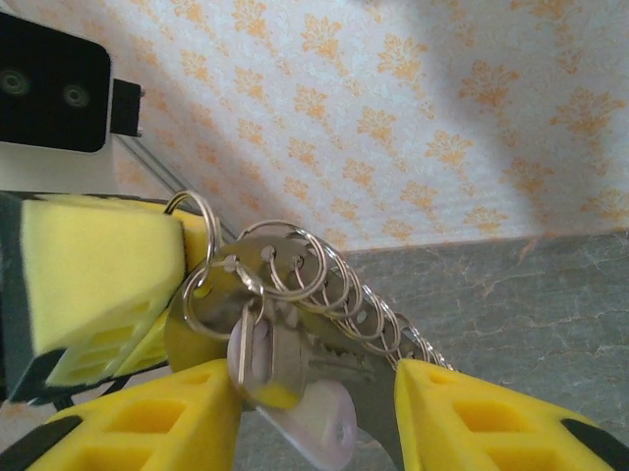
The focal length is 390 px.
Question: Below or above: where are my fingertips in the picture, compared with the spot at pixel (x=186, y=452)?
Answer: The fingertips appear above the spot at pixel (x=186, y=452) in the picture.

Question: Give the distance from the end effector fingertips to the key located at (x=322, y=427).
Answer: Estimated at 1.3 cm.

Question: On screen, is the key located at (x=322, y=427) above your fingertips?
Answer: No.

